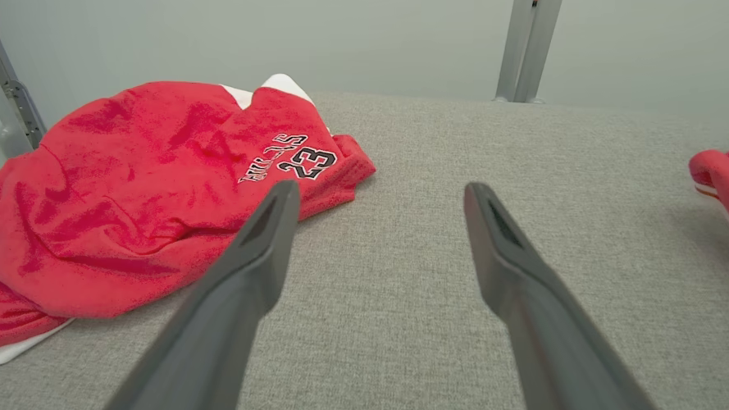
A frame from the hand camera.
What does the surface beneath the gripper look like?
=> The surface is flat and grey, with a fine, fabric-like texture.
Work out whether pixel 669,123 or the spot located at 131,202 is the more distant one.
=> pixel 669,123
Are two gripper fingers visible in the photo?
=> Yes, two grey gripper fingers are visible in the foreground.
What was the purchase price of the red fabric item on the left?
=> The purchase price of the red fabric item cannot be determined from the photo.
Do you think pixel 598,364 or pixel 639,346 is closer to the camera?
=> pixel 598,364
